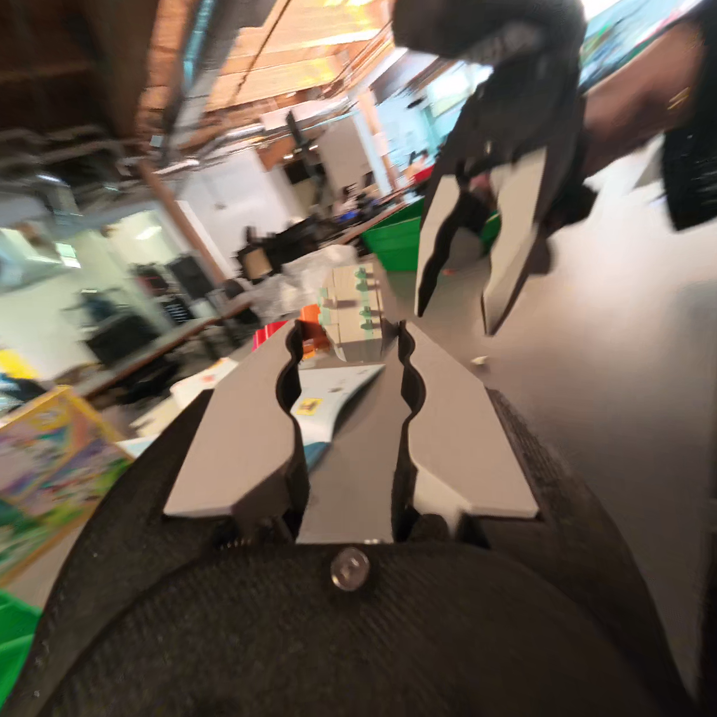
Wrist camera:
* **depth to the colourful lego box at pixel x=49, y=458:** 350 millimetres.
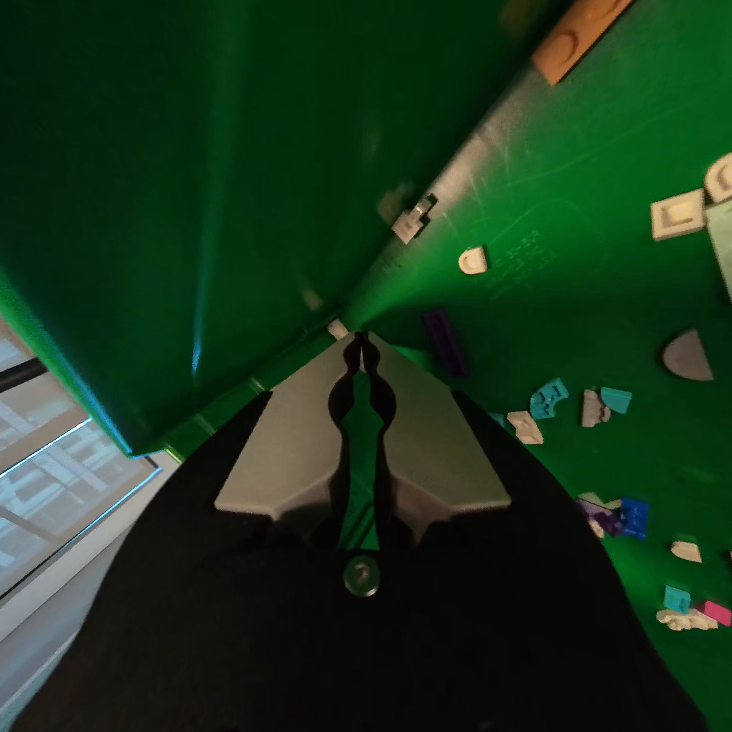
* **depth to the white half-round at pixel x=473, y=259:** 101 millimetres.
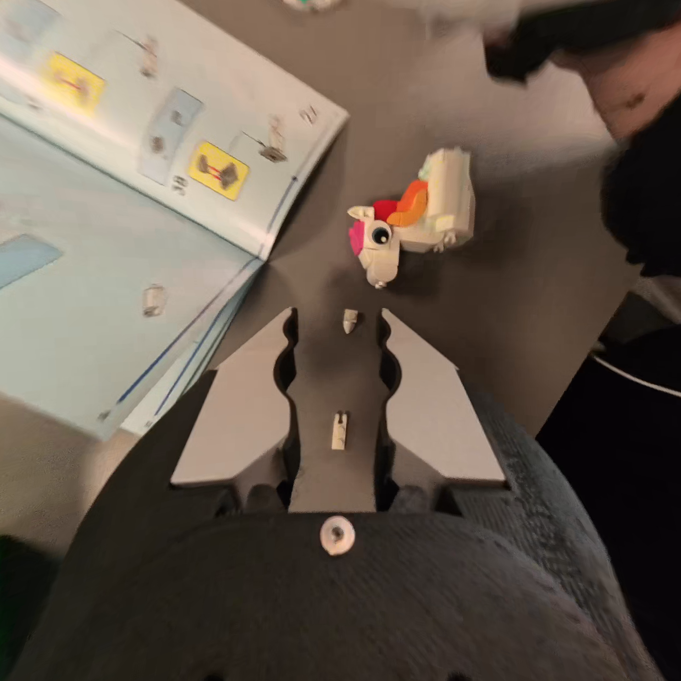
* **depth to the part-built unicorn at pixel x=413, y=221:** 178 millimetres.
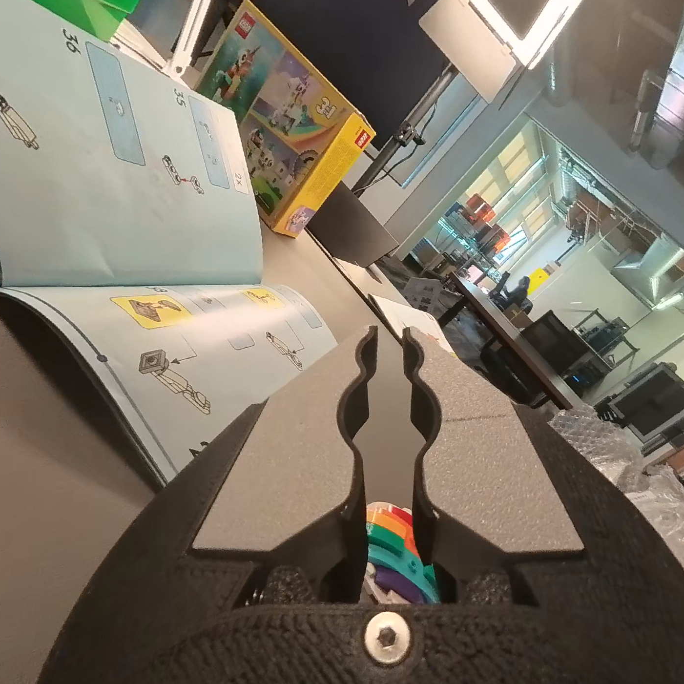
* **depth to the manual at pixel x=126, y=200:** 223 millimetres.
